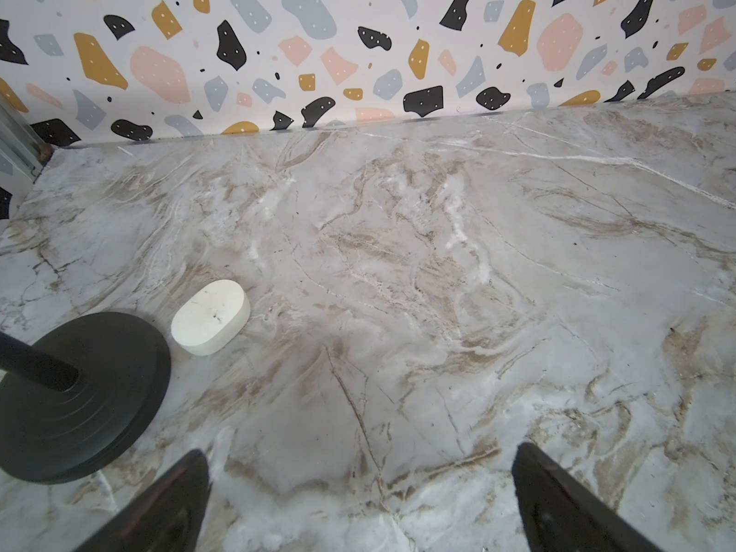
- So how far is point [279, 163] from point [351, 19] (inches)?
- Roughly 6.8 in.
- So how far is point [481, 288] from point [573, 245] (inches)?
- Roughly 4.3 in.
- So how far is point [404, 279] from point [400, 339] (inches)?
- Roughly 2.2 in.
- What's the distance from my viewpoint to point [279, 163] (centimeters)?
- I'd say 37.5 cm.
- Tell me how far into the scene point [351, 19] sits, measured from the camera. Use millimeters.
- It's about 368 mm away.
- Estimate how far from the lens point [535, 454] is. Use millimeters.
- Approximately 84 mm.
